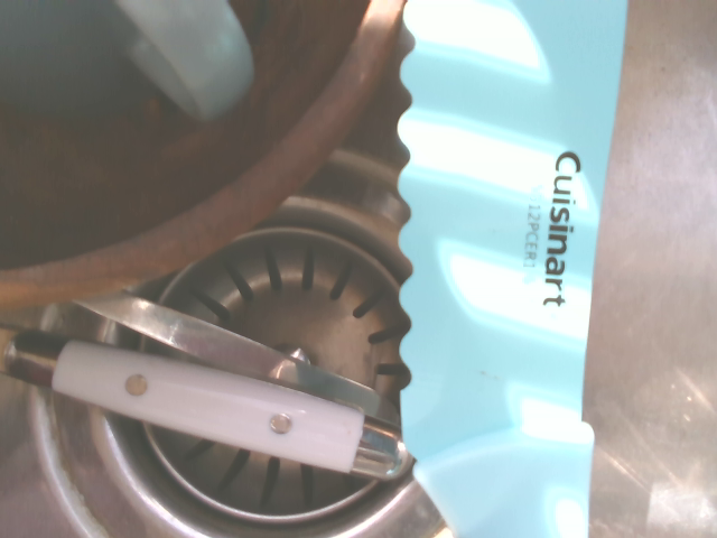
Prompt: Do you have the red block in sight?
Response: no

